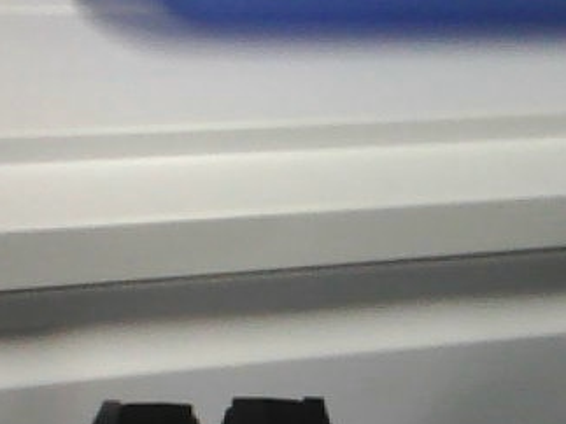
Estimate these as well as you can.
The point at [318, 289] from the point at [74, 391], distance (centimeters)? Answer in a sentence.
The actual distance between the point at [318, 289] and the point at [74, 391] is close to 8.1 cm.
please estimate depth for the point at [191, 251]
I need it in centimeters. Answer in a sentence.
The point at [191, 251] appears at a camera distance of 23.1 cm.
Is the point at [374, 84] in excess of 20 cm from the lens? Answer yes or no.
yes
